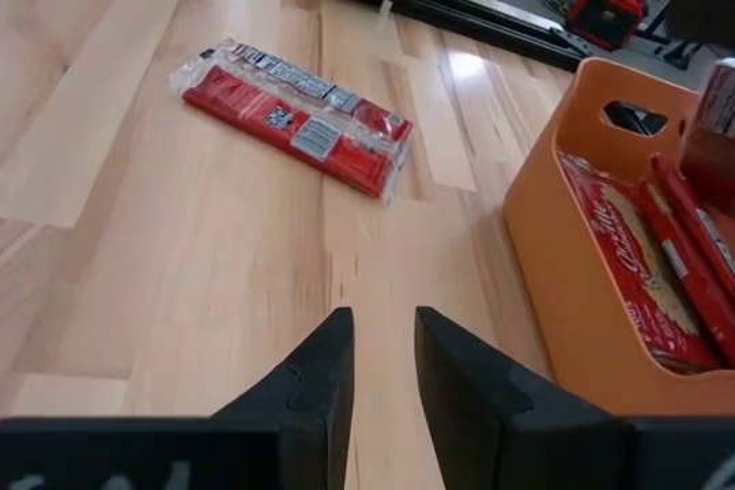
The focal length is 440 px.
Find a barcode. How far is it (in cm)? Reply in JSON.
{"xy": [315, 140], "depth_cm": 32.2}
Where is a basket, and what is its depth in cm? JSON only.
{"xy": [605, 366], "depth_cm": 22.7}
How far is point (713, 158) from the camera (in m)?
0.28
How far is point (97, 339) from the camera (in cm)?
19.7
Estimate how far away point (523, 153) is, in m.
0.43
